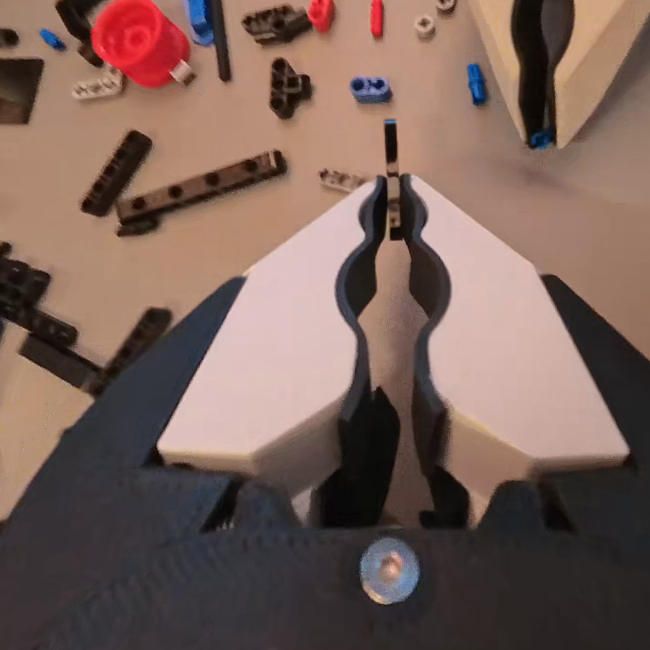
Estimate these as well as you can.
camera range to pixel (438, 410): 0.072 metres
larger camera distance pixel (454, 602) or pixel (162, 256): Pixel (162, 256)
depth of pixel (33, 288): 0.213 metres
